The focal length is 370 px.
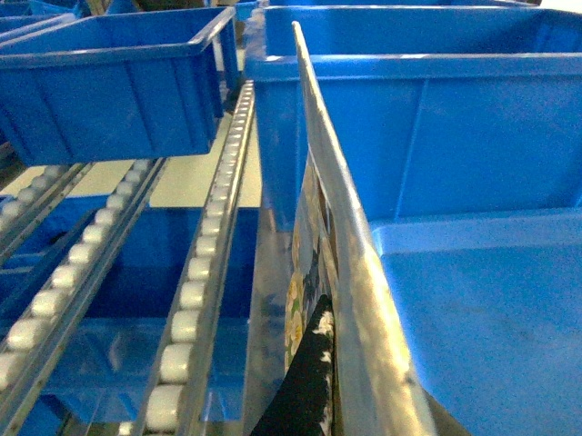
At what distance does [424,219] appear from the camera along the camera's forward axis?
0.367 m

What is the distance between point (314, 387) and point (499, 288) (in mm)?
314

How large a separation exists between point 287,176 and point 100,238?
0.258 m

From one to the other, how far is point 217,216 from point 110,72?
0.838 ft

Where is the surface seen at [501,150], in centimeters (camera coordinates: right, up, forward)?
(18.3, 7.1, 33.3)

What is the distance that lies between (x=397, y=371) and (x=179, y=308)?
31.8cm

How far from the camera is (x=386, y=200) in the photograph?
35.4 cm

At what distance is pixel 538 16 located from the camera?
57.8 cm

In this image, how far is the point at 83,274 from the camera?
396 millimetres

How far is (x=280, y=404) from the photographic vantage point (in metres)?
0.066

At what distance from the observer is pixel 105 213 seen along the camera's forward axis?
47.3cm

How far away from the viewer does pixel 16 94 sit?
0.507m

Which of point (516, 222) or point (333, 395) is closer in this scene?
point (333, 395)

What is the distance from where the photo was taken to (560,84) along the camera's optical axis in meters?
0.300

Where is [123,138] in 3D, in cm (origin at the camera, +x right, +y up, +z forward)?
(-26.8, 13.7, 56.3)

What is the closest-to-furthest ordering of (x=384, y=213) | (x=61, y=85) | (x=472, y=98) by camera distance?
(x=472, y=98), (x=384, y=213), (x=61, y=85)
